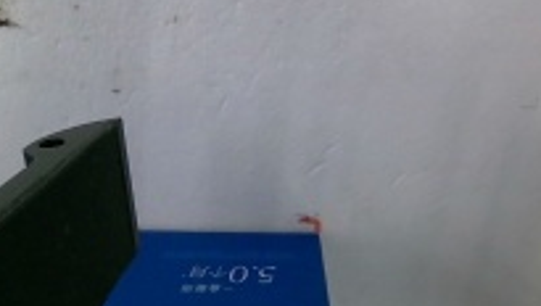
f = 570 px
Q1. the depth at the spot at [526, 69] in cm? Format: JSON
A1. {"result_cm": 21.3}

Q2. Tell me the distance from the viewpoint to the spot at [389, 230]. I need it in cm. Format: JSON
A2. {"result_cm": 24.4}

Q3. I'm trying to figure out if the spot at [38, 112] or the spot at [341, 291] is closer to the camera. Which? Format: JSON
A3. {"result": "spot at [38, 112]"}

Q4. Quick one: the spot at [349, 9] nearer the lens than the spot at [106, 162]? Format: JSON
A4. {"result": false}

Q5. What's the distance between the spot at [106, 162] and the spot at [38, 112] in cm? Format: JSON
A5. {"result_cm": 13.8}

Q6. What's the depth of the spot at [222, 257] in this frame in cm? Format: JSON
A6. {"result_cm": 22.7}

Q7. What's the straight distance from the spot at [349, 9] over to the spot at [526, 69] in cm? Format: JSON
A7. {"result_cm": 7.5}

